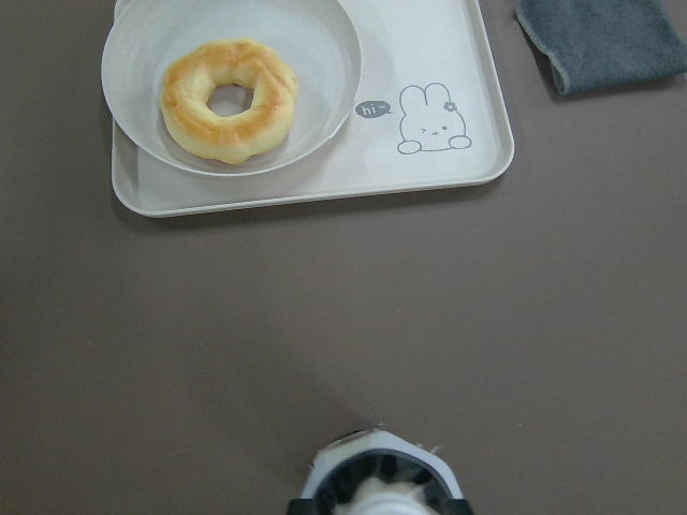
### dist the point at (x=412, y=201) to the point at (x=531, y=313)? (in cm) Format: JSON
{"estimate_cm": 12.1}

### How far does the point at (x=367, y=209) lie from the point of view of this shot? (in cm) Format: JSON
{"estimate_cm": 38.2}

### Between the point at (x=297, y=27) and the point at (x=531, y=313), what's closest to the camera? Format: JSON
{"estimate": "point at (x=531, y=313)"}

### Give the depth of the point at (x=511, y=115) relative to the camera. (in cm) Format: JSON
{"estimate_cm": 41.2}

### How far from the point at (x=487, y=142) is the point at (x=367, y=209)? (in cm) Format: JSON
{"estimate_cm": 11.4}

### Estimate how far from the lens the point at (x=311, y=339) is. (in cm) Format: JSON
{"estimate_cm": 35.1}

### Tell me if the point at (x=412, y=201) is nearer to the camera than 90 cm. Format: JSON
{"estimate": true}

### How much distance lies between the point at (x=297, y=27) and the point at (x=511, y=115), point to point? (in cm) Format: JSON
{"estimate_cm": 19.3}

